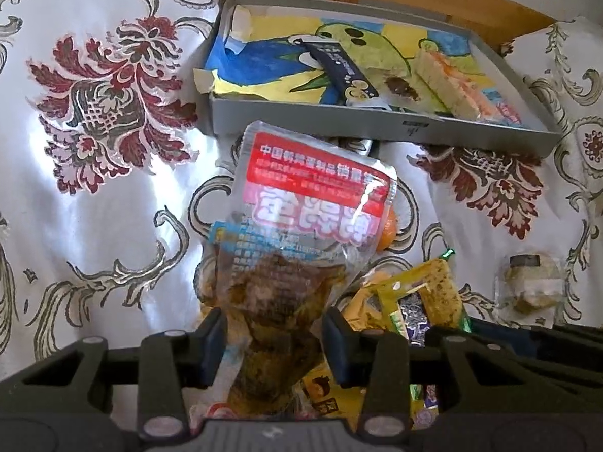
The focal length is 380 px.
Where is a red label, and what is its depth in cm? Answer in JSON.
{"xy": [280, 163], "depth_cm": 12.5}
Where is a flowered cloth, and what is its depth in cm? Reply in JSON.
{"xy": [46, 190], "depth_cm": 21.6}
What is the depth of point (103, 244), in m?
0.228
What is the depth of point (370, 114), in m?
0.280
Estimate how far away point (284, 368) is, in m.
0.133
